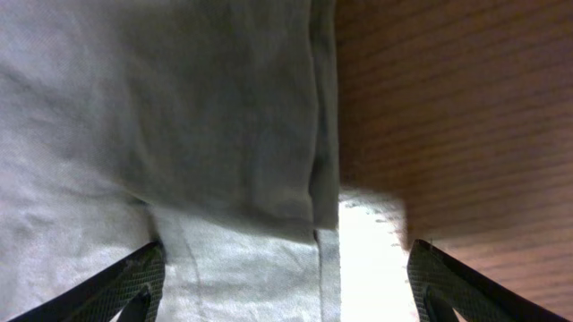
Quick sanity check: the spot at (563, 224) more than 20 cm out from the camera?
nope
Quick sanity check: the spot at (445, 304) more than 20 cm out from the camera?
nope
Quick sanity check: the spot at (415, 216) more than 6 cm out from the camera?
yep
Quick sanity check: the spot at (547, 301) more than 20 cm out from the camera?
nope
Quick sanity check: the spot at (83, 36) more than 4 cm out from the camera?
yep
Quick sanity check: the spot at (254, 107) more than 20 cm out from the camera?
nope
